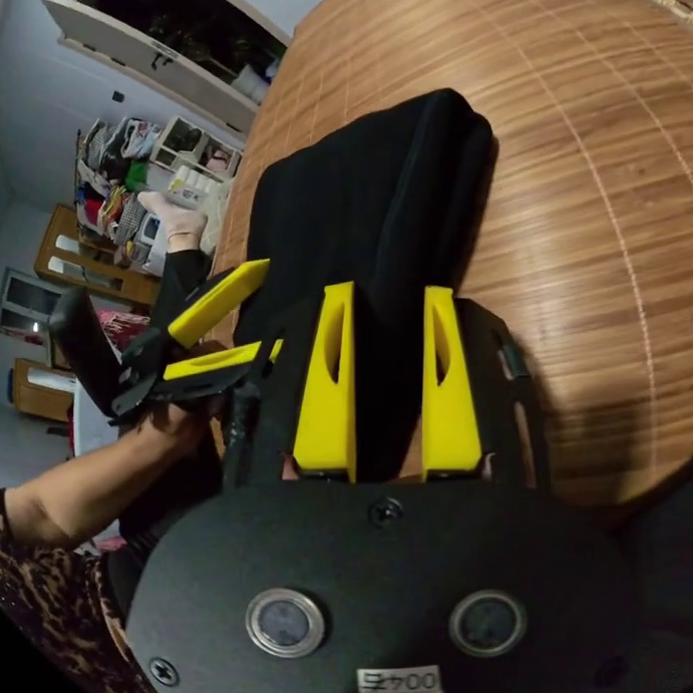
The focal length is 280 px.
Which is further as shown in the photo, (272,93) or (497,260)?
(272,93)

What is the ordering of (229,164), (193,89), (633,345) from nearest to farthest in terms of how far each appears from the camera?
(633,345) → (193,89) → (229,164)

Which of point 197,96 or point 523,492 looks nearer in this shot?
point 523,492

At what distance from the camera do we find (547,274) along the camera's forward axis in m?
0.126

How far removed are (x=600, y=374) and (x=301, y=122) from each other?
483mm

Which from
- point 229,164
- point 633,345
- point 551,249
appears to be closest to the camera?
point 633,345

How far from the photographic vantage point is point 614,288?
9.9cm

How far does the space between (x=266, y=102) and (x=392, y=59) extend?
0.410 metres

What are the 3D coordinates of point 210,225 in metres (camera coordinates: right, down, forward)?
(-0.361, -0.293, 0.636)

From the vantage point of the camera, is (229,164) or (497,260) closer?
(497,260)

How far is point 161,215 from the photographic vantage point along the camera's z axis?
632 mm

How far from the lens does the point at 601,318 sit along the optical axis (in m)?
0.105

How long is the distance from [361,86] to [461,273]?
31.3 cm

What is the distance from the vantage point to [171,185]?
174.0 centimetres

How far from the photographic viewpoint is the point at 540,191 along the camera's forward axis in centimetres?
12.7

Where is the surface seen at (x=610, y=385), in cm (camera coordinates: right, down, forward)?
(13.1, 2.6, 10.0)

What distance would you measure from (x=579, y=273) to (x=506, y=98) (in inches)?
6.23

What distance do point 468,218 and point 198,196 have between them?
238.3 centimetres

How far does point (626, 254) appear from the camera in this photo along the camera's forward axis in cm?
9.3

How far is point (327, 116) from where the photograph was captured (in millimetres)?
300

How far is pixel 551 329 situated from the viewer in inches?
4.90

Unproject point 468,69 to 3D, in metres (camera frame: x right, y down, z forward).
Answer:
(0.106, -0.257, 0.160)

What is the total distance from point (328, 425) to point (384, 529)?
0.031 metres
